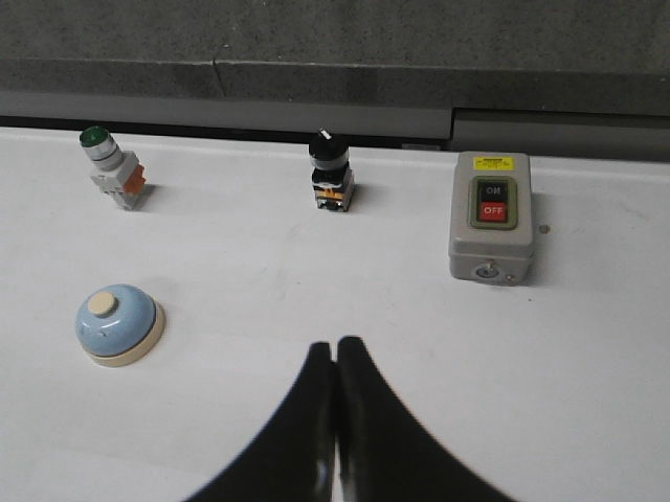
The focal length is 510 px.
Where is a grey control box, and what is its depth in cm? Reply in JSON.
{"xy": [492, 248], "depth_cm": 37.5}
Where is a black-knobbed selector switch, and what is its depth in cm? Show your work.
Position in the image: (329, 149)
Edges: (313, 171), (349, 168)
Size in pixels = √((349 - 313)² + (171 - 168)²) = 36 px
Physical size ≈ 3.2 cm
Distance = focal length × physical size / size in pixels = 510 × 3.2 / 36 = 45.3 cm
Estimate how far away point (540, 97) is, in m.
0.439
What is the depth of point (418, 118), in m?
0.502
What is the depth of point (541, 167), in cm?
48.4
